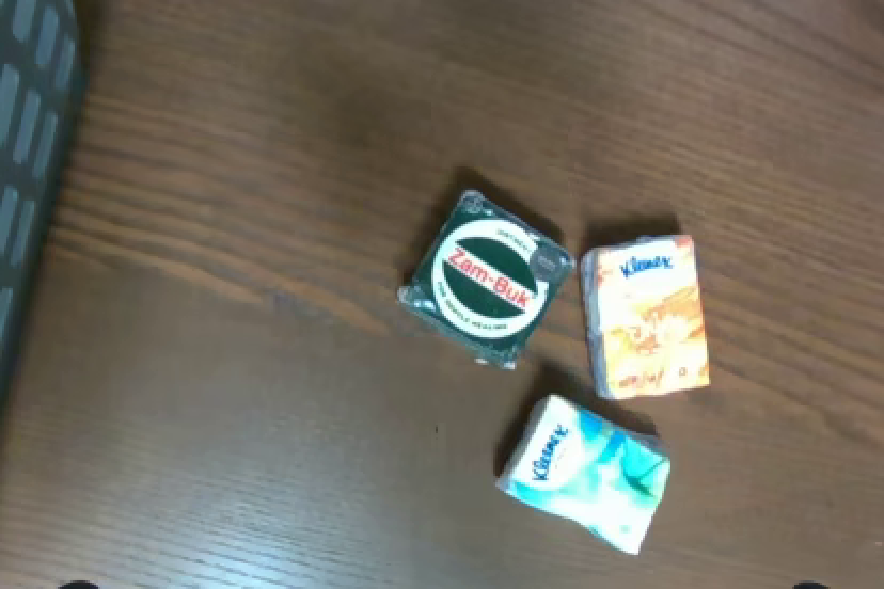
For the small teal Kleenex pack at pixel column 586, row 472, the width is 48 millimeters.
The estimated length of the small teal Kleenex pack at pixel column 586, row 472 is 72 millimeters.
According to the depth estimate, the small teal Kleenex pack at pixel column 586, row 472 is 322 millimeters from the camera.
